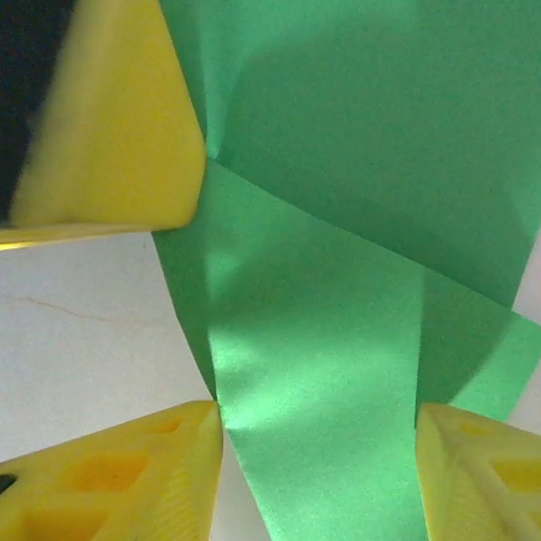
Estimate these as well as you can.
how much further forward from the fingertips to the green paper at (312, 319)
0.9 inches ahead.
